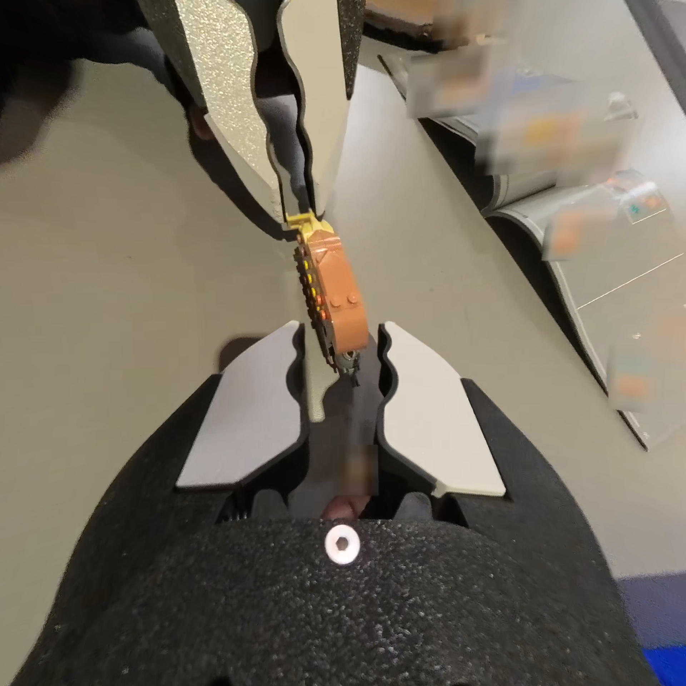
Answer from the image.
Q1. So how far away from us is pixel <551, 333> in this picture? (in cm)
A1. about 19.5cm

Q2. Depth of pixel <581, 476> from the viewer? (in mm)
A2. about 170mm

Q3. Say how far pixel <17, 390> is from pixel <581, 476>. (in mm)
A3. about 310mm

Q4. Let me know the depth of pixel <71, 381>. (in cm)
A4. about 14.9cm

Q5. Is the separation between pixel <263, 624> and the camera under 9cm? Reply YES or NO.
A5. YES

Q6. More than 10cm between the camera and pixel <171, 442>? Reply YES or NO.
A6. NO

